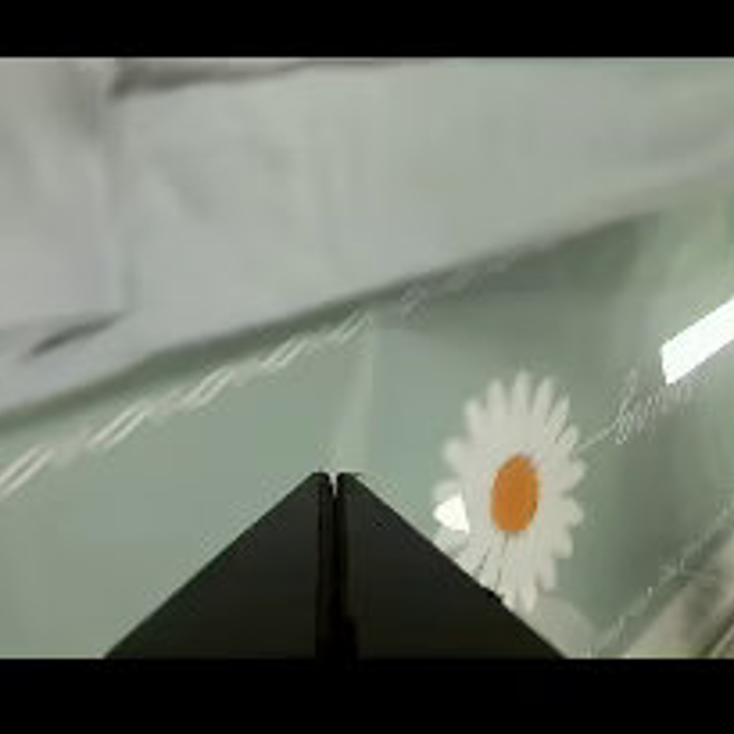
The scene depth at the spot at (184, 220) is 29.9 cm.
Checking the spot at (721, 266) against the spot at (442, 399), the farther from the camera turns out to be the spot at (721, 266).
The camera is separated from the spot at (603, 549) by 48.7 cm.
